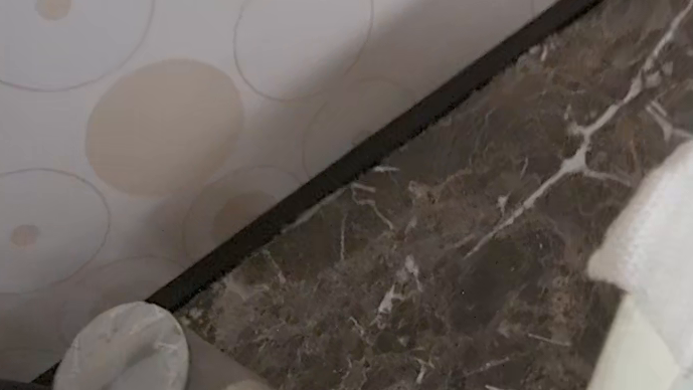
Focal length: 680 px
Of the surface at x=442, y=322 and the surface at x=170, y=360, the surface at x=442, y=322 is lower.
